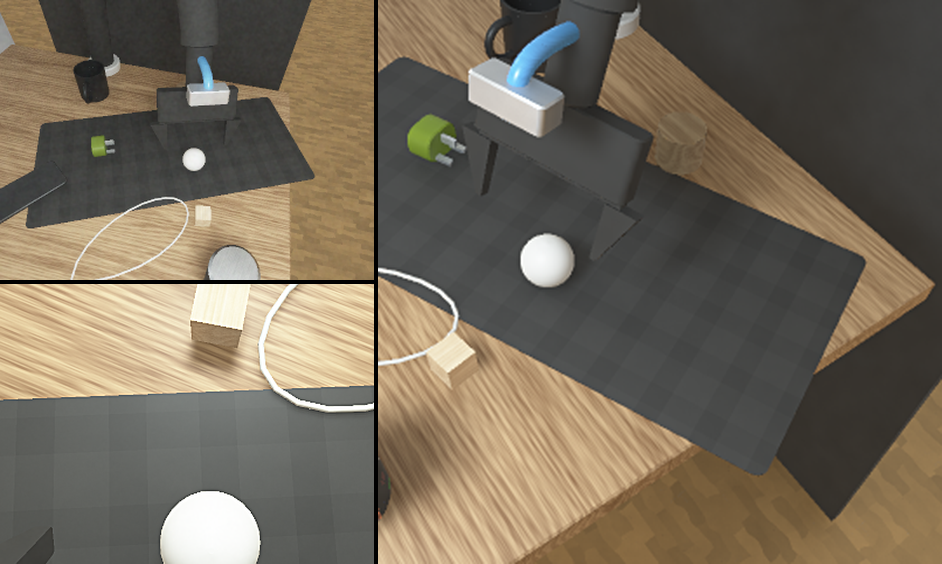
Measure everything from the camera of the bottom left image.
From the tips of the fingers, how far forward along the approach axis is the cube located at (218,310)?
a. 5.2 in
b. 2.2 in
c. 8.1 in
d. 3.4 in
d
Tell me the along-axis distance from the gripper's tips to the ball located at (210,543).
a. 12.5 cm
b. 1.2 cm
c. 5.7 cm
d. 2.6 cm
d
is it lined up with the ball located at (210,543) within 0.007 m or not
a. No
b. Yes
a
